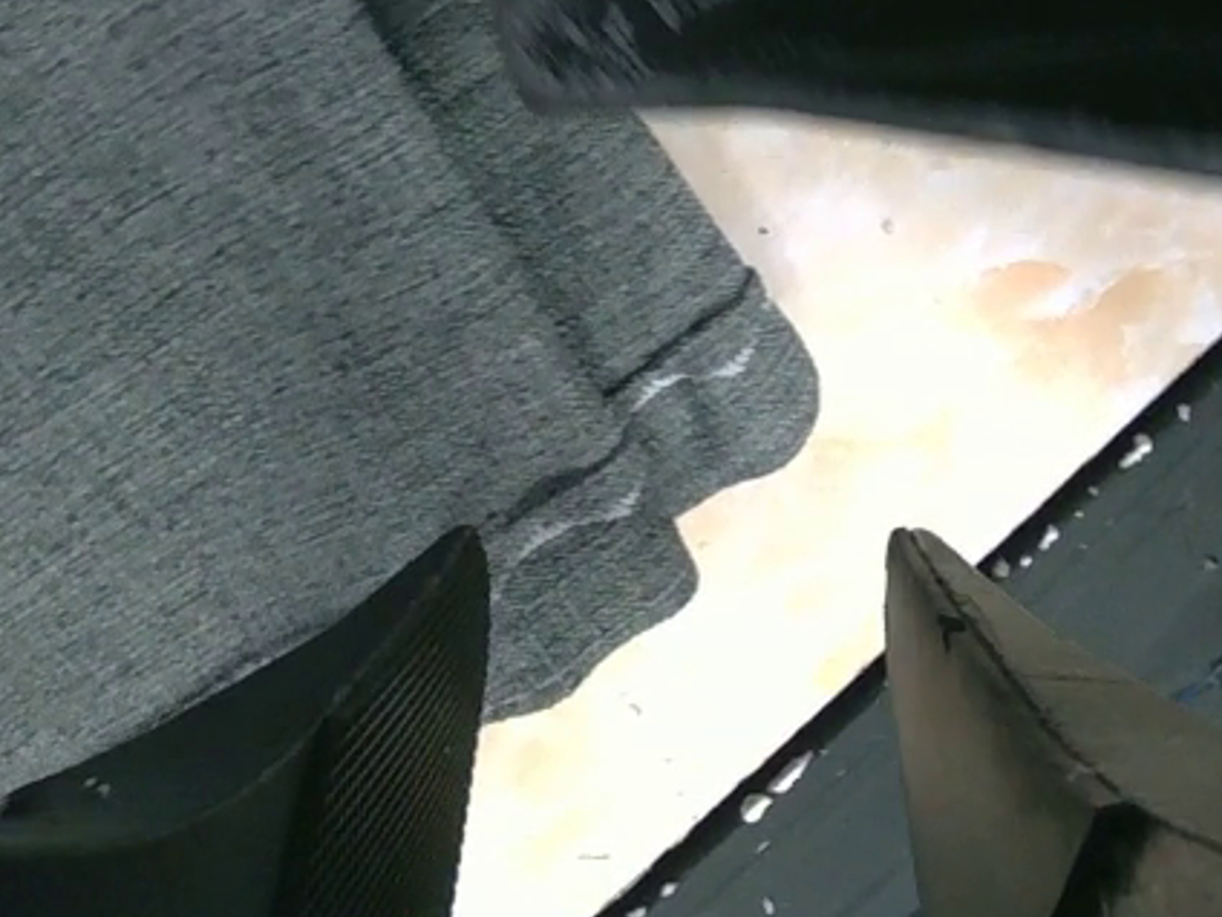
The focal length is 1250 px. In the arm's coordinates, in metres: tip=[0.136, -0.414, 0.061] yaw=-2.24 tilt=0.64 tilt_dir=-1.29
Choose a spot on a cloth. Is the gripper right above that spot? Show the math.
Cloth: at (36, 301)
Where the gripper would land: (604, 468)
Gap right in the picture ≈ -0.068 m
Gap up in the picture ≈ 0.028 m
Picture right, in the arm's axes = (cos(yaw), sin(yaw)) = (cos(-2.24), sin(-2.24)) = (-0.620, -0.784)
Picture up, in the arm's axes = (-sin(yaw), cos(yaw)) = (0.784, -0.620)
Move = gap right · picture right + gap up · picture up = -0.068 · (-0.620, -0.784) + 0.028 · (0.784, -0.620) = (0.064, 0.036) m
Target = tip + move = (0.136, -0.414) + (0.064, 0.036) = (0.200, -0.378) m
Length of the move = √(0.064² + 0.036²) = 0.073 m
Lined up (within 0.02 m)? 0.073 ≥ 0.02, so no
